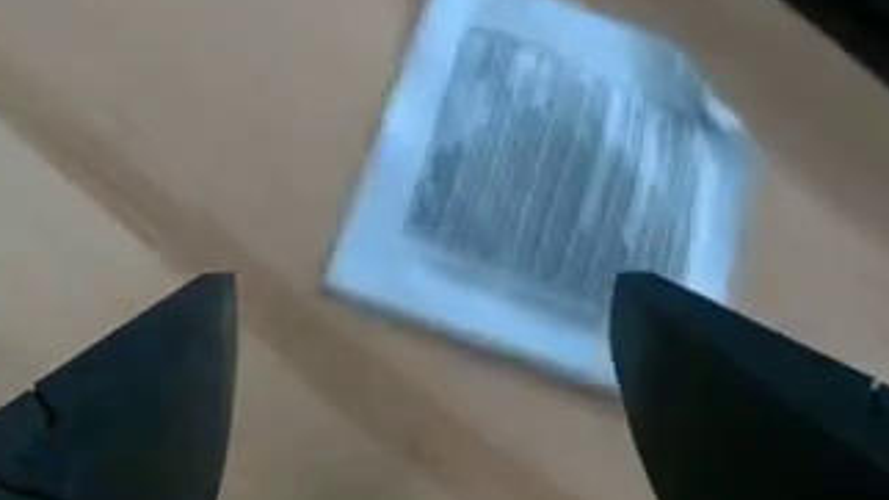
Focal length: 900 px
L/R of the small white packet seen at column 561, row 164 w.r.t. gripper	right
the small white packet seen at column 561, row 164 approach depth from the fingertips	0.031 meters
